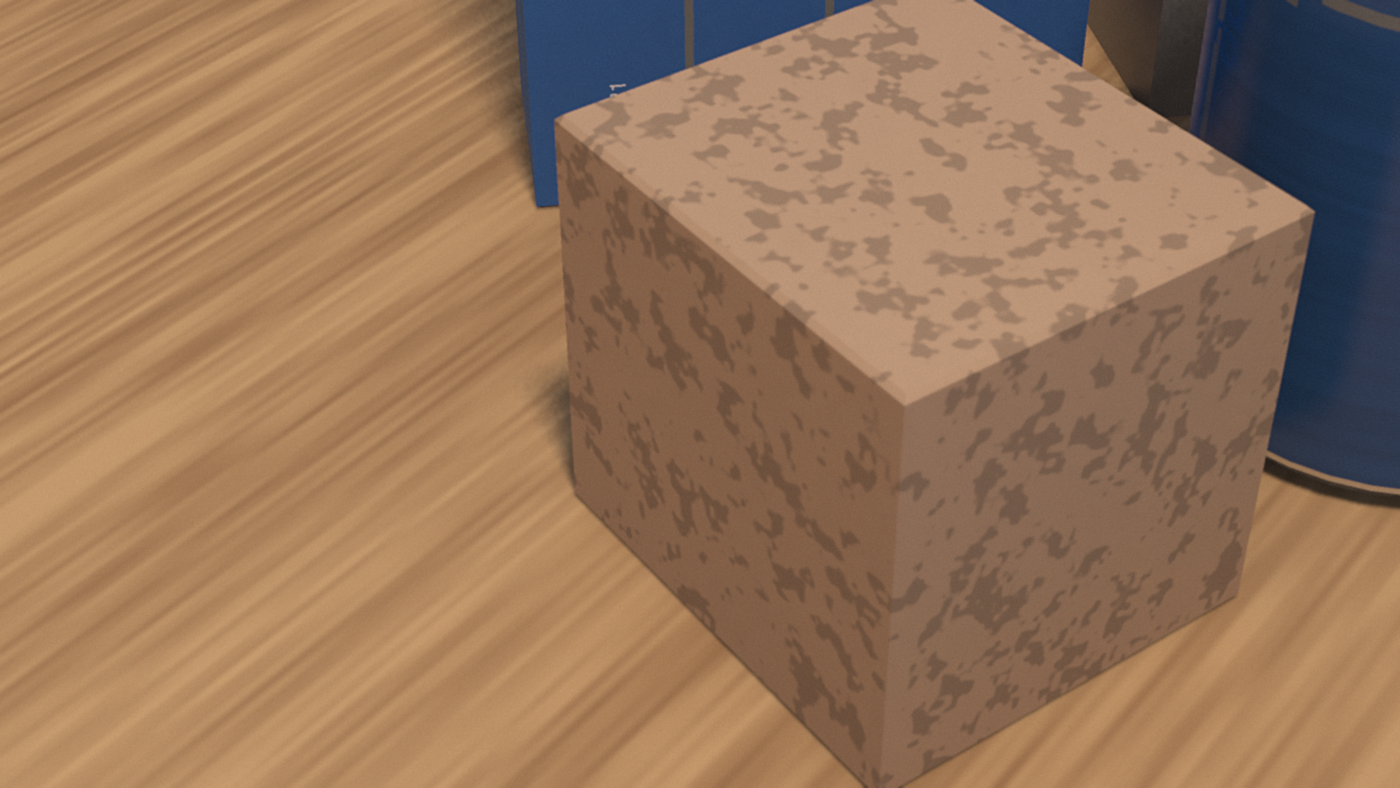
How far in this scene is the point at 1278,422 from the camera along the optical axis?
30.8 centimetres

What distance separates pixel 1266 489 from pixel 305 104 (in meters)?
0.181

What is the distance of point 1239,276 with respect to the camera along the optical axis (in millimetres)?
255

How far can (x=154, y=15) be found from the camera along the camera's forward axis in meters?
0.419

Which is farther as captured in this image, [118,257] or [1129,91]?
[1129,91]

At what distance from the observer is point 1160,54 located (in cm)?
38.0

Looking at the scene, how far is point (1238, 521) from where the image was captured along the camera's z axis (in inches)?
11.23

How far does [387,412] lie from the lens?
1.074 ft

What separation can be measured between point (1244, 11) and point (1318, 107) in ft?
0.054

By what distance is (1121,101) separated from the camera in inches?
10.80

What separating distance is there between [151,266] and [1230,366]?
0.177 m

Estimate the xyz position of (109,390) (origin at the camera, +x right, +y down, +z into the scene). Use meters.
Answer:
(-0.088, -0.001, 0.332)

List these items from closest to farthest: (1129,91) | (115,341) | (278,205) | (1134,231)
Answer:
(1134,231), (115,341), (278,205), (1129,91)

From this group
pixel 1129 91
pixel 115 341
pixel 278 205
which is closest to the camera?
pixel 115 341

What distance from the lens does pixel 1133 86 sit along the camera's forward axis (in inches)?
15.46

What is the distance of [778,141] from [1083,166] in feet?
0.119

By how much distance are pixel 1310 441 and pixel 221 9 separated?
0.729 feet

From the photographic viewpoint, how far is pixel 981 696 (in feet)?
0.887

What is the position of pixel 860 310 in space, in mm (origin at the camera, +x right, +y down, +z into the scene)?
(17, -9, 242)

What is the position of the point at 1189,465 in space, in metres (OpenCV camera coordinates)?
(0.059, 0.009, 0.271)

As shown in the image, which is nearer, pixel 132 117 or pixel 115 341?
pixel 115 341

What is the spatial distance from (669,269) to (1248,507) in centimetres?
8.2
